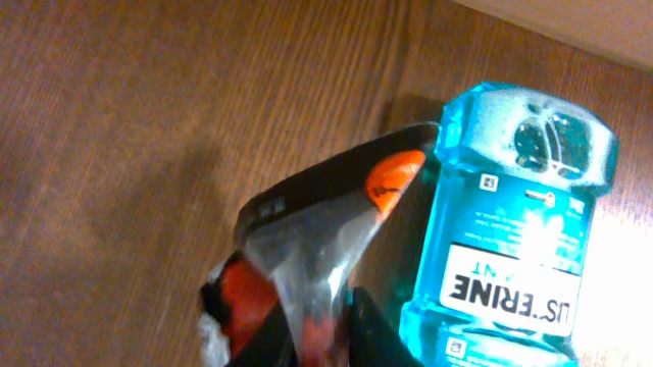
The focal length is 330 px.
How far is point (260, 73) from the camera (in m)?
0.16
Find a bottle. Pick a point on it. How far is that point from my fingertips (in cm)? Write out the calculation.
Where the fingertips would meet: at (322, 303), depth ~ 9.5 cm
Bottle: at (526, 148), depth ~ 13.2 cm
Ahead = object depth - fingertip depth = 13.2 - 9.5 = 3.7 cm
Right of the fingertips ~ 8.2 cm
Down from the fingertips ~ -4.9 cm
Distance = sqrt(ahead**2 + right**2 + down**2) = sqrt(3.7**2 + 8.2**2 + (-4.9)**2) = 10.2 cm
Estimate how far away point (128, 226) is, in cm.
14.9
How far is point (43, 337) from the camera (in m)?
0.14
